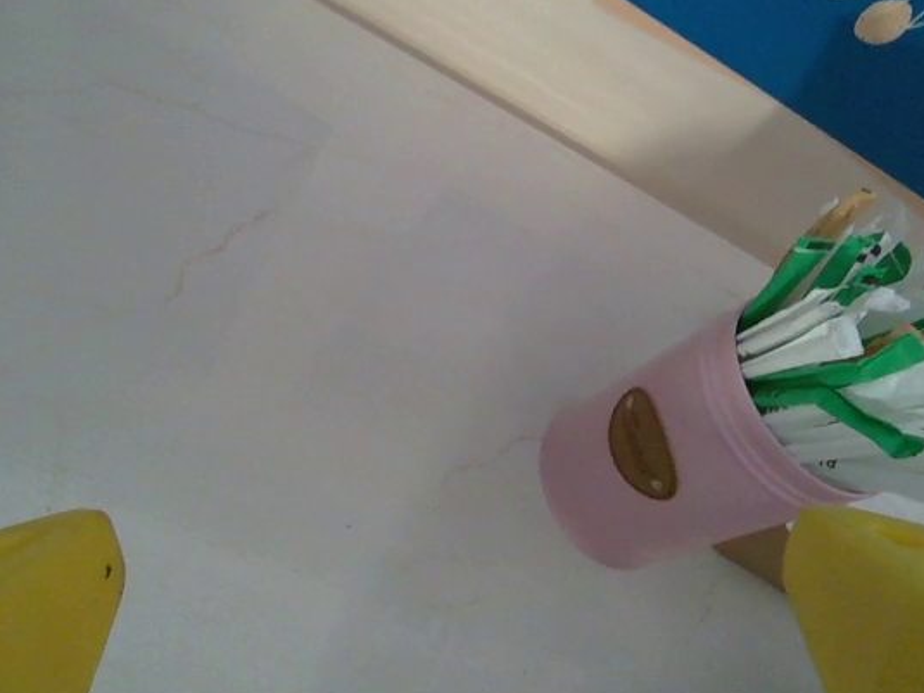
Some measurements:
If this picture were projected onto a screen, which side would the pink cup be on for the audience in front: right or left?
right
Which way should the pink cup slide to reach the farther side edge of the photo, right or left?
left
